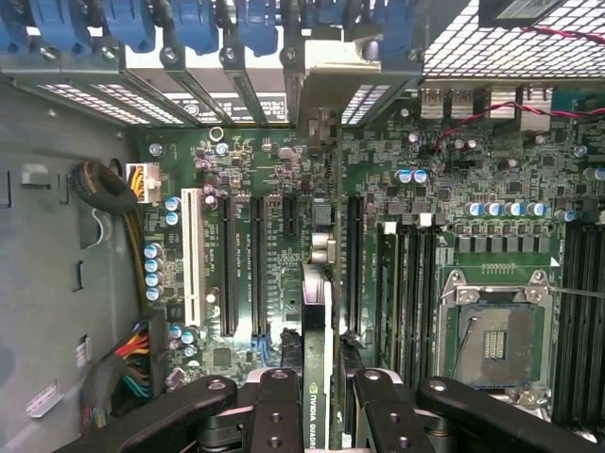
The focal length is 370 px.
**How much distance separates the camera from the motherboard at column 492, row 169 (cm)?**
23.7 centimeters

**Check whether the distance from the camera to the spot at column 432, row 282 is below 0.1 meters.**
No

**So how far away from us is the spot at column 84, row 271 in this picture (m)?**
0.188 meters

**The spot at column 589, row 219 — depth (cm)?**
23.0 centimeters

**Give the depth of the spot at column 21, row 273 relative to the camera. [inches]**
5.7 inches

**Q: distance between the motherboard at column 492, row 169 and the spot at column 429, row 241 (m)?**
0.062 meters

